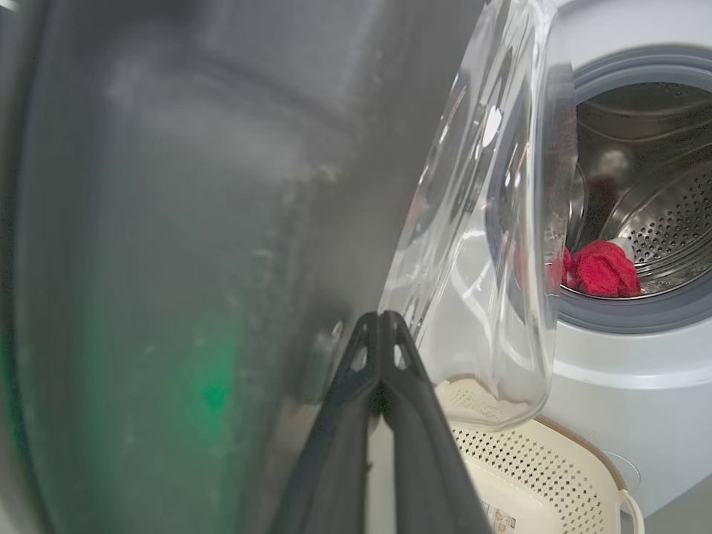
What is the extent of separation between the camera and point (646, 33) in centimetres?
31.1

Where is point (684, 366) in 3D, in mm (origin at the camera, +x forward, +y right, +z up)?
(412, 418, -129)

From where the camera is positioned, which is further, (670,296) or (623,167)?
(623,167)

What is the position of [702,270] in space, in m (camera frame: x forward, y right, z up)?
(0.391, 0.423, -0.005)

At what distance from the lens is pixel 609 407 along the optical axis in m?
0.470

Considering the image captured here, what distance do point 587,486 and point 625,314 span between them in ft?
0.875

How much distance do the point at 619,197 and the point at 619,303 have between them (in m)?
0.277

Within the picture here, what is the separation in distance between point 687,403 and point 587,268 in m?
0.209

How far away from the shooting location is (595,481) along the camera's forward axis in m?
0.482

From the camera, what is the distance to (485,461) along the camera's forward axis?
0.582 m

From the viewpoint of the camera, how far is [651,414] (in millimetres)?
443

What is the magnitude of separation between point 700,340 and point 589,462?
23.5cm

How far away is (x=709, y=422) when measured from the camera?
1.331 feet

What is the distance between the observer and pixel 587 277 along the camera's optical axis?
48.9 cm

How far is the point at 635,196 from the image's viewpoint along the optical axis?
23.87 inches

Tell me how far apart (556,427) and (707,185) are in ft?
1.588

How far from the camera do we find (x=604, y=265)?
0.481 meters

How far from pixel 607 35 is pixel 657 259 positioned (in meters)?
0.498

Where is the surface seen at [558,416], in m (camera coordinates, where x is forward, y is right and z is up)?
(0.518, 0.306, -0.228)

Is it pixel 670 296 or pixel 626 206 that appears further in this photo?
pixel 626 206
